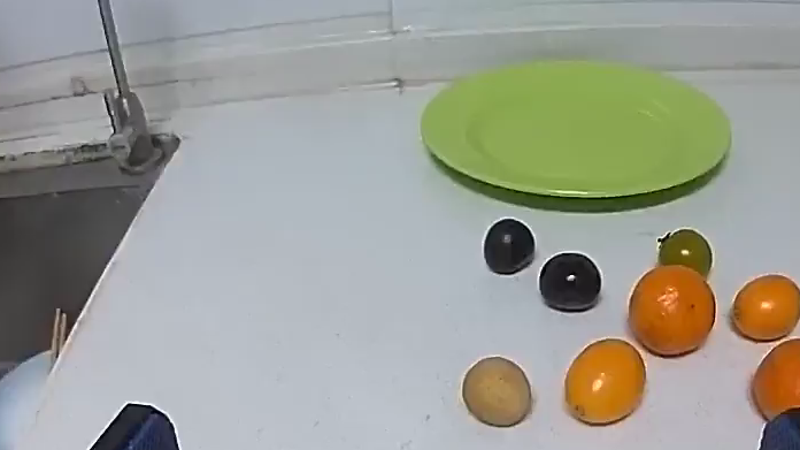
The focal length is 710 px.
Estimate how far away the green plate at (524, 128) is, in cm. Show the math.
True size ≈ 21.6 cm
Edge pixels: (422, 130), (729, 130)
Size in pixels = 729 - 422 = 307 px
Depth = focal length · true size / size in pixels = 710 · 21.6 / 307 = 50.0 cm
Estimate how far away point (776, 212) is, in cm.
41.1
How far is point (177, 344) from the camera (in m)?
0.333
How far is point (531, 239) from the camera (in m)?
0.372
